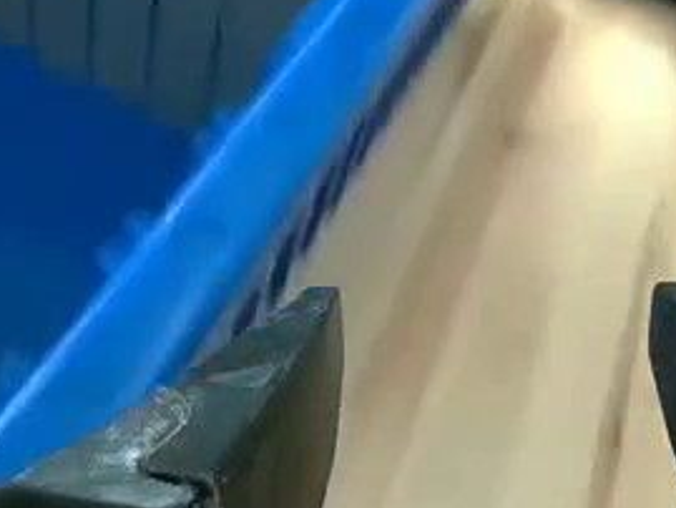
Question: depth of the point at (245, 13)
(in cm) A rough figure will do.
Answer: ~34 centimetres

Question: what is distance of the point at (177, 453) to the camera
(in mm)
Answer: ~66 millimetres

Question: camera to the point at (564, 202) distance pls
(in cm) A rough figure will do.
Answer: ~45 centimetres

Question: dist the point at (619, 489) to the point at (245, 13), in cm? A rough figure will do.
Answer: ~25 centimetres

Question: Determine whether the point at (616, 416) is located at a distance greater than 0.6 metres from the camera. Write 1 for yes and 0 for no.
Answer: 0

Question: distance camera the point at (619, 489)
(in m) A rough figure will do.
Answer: ~0.34 metres

